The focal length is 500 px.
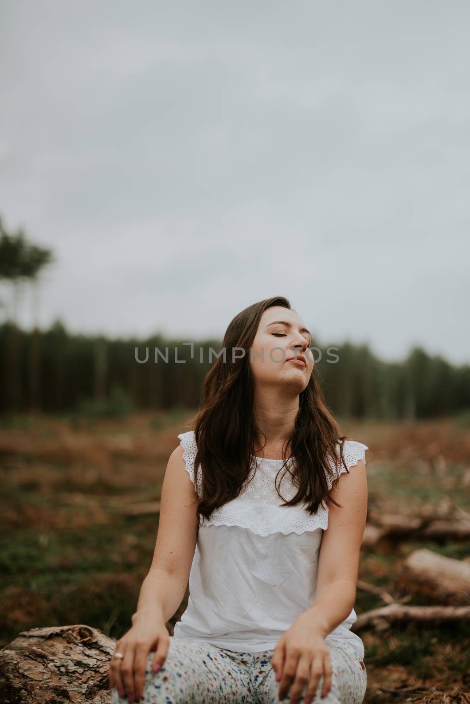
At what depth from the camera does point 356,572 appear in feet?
6.64

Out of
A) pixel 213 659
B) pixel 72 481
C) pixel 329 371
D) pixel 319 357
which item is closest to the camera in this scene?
pixel 213 659

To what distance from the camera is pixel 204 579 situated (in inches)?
86.0

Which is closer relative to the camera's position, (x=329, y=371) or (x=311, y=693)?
(x=311, y=693)

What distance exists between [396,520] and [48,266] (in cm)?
2278

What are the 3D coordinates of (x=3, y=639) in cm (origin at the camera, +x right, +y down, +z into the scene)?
(-166, 206, 360)

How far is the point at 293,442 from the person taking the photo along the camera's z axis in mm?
2387

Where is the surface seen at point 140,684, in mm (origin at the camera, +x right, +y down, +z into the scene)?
(-305, 1078, 1626)

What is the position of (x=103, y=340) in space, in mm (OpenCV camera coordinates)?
(-11803, -984, 44950)

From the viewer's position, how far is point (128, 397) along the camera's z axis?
28.5 metres

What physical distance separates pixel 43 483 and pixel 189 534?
856cm

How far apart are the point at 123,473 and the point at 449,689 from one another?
9.57 m

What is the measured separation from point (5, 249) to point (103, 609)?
6.39 meters

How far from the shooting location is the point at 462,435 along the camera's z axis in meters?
18.0

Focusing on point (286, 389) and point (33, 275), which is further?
point (33, 275)

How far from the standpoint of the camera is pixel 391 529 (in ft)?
20.8

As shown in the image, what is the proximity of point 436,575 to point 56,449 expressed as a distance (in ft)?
35.9

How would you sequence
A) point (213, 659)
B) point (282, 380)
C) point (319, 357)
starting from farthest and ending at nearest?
point (319, 357) → point (282, 380) → point (213, 659)

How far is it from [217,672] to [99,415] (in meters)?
25.0

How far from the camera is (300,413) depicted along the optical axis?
2.50 m

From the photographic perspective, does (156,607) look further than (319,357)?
No

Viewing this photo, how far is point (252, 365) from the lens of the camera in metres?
2.39

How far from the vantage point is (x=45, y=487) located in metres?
9.51
